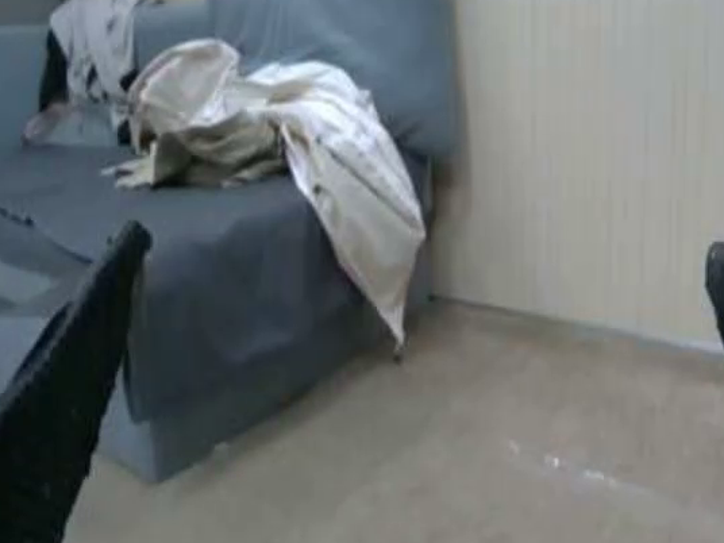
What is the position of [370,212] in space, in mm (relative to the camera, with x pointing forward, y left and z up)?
(1164, -15, 76)

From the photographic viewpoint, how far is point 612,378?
114.7 centimetres

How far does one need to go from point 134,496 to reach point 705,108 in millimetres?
1047

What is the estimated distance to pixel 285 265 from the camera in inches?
42.26

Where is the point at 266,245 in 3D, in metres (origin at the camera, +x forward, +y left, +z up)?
(1.047, 0.150, 0.030)

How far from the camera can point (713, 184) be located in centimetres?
113.8

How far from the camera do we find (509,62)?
1.329 m

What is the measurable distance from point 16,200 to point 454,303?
0.899 meters

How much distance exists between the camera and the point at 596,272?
4.245 ft

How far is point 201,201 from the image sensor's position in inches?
44.05

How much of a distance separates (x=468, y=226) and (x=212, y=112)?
1.860 ft

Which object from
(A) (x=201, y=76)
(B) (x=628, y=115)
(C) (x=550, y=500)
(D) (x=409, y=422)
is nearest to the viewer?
(C) (x=550, y=500)

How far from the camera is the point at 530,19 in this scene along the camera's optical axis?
128.7cm

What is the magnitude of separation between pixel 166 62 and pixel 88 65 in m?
0.559

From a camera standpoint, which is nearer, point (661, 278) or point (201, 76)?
point (661, 278)

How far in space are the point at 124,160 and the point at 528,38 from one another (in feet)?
3.034

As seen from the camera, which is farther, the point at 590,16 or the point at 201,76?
the point at 201,76

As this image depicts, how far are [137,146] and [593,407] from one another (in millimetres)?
1090

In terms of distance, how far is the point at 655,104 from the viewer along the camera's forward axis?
1.175 m

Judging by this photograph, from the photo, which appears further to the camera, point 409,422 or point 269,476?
point 409,422

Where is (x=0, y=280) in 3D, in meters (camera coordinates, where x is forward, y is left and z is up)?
(1.149, 0.620, -0.012)

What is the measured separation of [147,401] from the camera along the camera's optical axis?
3.022 ft

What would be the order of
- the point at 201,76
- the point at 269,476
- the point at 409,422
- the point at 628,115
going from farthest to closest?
the point at 201,76 > the point at 628,115 > the point at 409,422 > the point at 269,476
